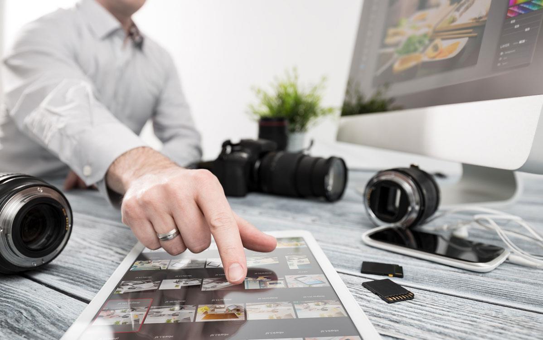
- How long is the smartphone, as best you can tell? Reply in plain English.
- Looks like 0.130 m.
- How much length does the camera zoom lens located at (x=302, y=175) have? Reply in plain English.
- It comes to about 0.123 m.
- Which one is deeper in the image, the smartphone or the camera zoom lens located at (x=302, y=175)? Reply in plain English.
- Probably the camera zoom lens.
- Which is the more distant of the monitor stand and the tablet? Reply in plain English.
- Probably the monitor stand.
